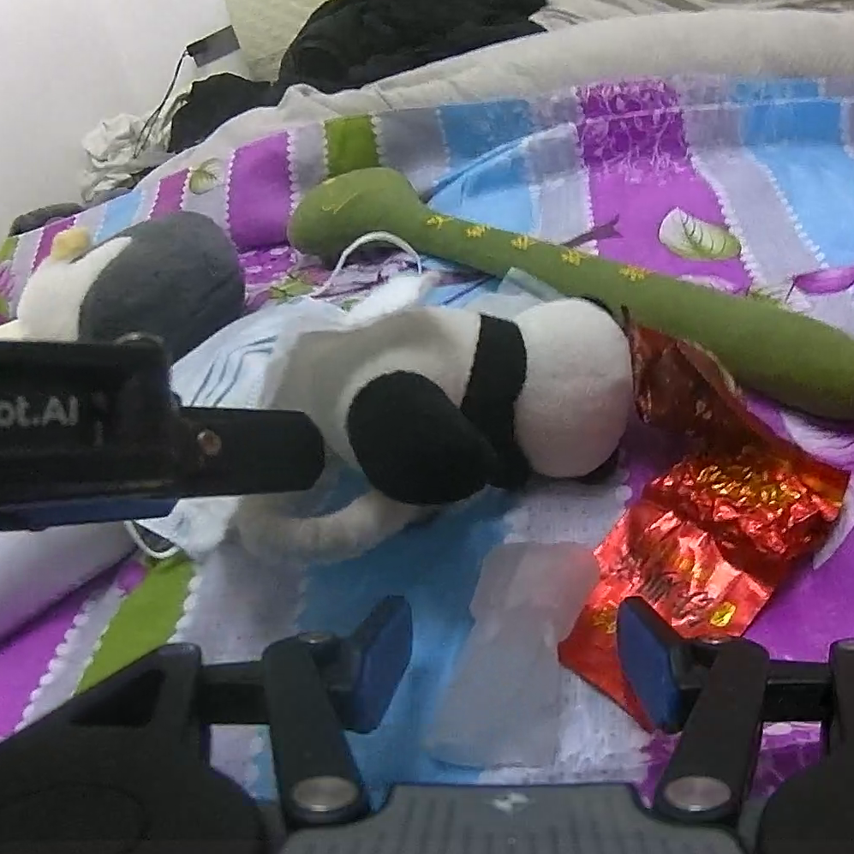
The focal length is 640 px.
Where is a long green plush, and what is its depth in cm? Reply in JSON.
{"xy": [795, 360], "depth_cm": 20.8}
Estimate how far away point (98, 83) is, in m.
1.352
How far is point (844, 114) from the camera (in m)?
0.364
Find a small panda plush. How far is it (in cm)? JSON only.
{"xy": [438, 402], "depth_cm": 16.8}
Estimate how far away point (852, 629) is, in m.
0.152
